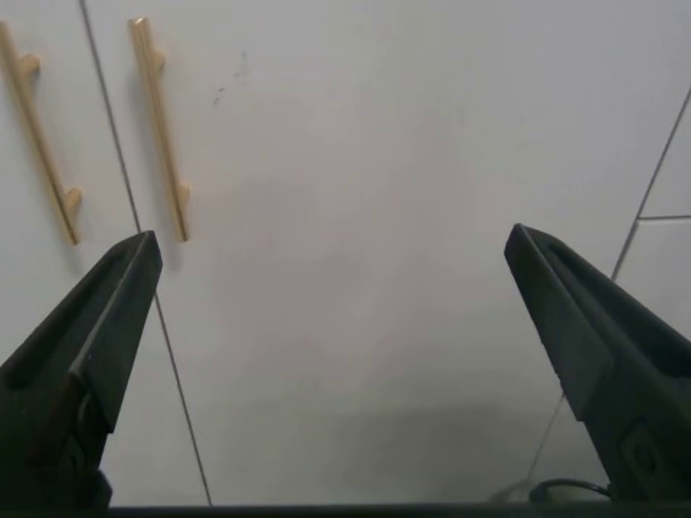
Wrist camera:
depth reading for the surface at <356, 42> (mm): 265
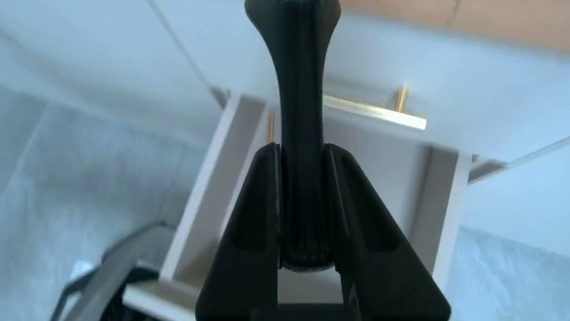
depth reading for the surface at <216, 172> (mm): 505
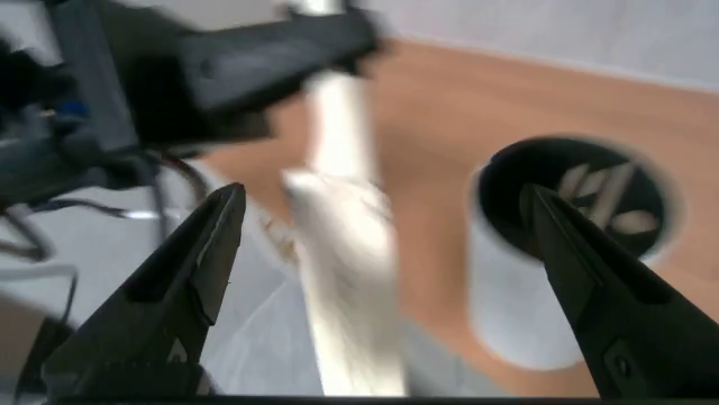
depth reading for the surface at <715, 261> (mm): 380
